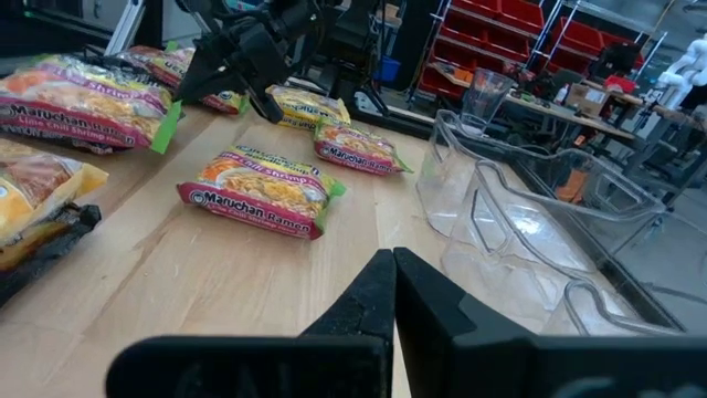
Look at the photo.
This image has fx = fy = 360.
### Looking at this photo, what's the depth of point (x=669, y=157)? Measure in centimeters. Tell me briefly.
Point (x=669, y=157) sits 356.8 cm from the camera.

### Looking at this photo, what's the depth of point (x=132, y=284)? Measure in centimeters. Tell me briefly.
Point (x=132, y=284) sits 23.9 cm from the camera.

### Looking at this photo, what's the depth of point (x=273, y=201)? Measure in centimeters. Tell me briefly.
Point (x=273, y=201) sits 31.7 cm from the camera.

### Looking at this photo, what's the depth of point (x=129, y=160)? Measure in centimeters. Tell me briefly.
Point (x=129, y=160) sits 35.9 cm from the camera.

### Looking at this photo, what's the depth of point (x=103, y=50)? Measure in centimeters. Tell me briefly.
Point (x=103, y=50) sits 60.5 cm from the camera.

